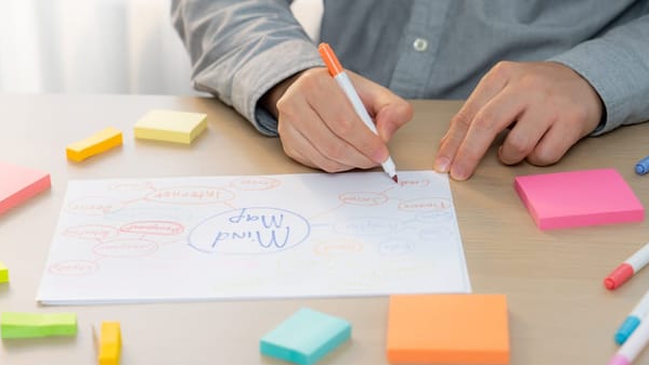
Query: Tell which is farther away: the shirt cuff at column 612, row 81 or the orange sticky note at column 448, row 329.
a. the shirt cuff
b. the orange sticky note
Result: a. the shirt cuff
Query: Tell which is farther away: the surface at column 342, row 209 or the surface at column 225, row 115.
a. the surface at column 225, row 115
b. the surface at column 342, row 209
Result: a. the surface at column 225, row 115
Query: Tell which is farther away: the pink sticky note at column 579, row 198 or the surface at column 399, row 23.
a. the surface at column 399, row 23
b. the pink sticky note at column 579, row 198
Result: a. the surface at column 399, row 23
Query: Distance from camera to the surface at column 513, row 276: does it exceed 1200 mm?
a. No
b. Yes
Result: a. No
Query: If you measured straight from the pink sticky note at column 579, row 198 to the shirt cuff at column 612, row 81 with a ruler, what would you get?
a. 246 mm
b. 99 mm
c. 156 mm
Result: c. 156 mm
